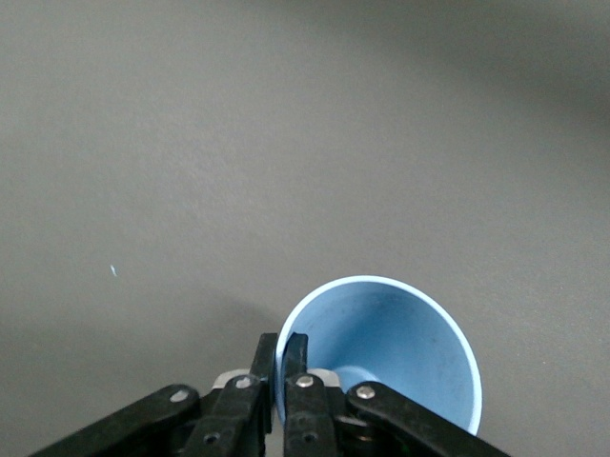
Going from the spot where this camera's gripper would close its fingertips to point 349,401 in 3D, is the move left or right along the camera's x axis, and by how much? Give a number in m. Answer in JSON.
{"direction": "right", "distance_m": 0.023}

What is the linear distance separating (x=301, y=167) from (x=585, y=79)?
265 millimetres

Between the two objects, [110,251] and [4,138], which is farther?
[4,138]

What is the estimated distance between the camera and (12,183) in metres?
0.310

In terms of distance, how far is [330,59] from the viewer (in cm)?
33.3

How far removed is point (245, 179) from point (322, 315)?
0.538 feet

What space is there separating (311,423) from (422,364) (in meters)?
0.100

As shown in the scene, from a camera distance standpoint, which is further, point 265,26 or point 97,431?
point 265,26

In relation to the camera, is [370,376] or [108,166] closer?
[370,376]

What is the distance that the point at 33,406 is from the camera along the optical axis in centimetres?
26.9

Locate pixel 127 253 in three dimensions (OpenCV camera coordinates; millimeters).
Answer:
(-145, 17, 295)

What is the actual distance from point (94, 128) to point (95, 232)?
0.095m

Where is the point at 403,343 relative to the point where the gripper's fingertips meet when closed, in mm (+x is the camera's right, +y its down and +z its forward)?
(58, -7, 20)

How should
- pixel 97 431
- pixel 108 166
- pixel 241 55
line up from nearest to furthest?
1. pixel 97 431
2. pixel 108 166
3. pixel 241 55

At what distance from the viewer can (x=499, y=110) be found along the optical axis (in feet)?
1.047

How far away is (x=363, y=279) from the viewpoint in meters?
0.168

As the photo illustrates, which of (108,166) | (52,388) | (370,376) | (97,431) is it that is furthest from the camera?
(108,166)

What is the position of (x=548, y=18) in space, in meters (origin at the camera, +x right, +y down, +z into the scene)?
(0.223, -0.199, 0.340)

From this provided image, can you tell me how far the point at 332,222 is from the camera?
298mm

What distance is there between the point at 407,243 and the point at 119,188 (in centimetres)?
24.2

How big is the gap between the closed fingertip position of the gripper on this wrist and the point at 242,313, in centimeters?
12.5

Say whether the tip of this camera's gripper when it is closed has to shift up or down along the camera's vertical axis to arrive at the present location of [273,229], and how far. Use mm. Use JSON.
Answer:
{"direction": "up", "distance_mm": 64}

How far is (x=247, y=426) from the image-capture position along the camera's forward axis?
9.6 cm

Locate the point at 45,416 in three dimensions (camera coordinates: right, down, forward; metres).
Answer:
(-0.192, 0.134, 0.267)

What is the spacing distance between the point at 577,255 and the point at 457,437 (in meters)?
0.266

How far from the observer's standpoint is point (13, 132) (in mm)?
321

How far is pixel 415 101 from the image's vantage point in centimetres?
32.2
